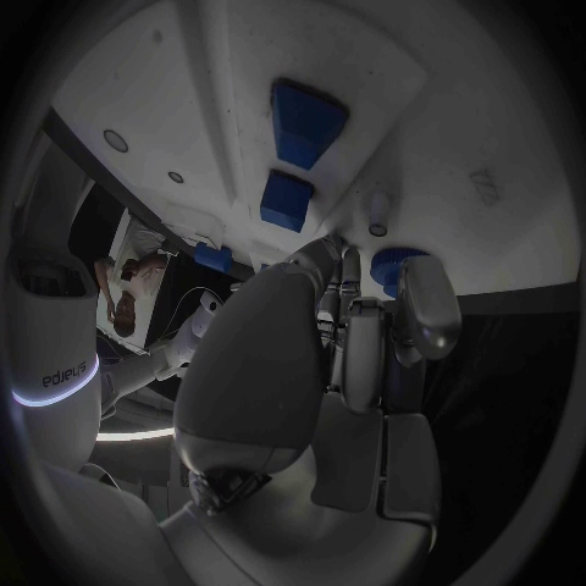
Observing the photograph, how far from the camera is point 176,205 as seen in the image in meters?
0.147

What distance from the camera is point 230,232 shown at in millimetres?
190

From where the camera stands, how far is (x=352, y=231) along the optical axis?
0.114m

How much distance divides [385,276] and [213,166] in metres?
0.141

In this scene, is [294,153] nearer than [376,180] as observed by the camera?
Yes

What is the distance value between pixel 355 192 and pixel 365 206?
11mm

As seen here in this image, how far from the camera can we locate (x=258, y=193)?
3.56 inches

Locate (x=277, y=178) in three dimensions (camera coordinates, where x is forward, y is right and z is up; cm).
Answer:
(7.1, -0.9, 4.3)

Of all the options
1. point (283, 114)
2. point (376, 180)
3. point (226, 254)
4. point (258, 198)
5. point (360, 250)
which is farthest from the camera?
point (226, 254)

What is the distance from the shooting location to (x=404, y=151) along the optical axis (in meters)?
0.048

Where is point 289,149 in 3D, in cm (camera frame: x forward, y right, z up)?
(3.8, -0.2, 3.1)

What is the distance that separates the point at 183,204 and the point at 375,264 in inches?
7.68

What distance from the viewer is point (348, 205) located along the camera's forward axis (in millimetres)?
91

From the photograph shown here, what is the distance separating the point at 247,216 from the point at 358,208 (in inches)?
3.83

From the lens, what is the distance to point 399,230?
0.091 meters

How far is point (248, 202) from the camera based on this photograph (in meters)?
0.102

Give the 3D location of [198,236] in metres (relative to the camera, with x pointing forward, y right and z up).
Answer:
(0.162, -0.108, 0.052)

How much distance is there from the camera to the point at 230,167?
8.5 centimetres

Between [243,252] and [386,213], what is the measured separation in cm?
22.4

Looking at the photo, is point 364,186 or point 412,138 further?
point 364,186

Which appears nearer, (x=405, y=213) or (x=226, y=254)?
(x=405, y=213)

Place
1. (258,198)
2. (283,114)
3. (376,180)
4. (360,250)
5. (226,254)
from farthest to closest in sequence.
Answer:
1. (226,254)
2. (360,250)
3. (258,198)
4. (376,180)
5. (283,114)
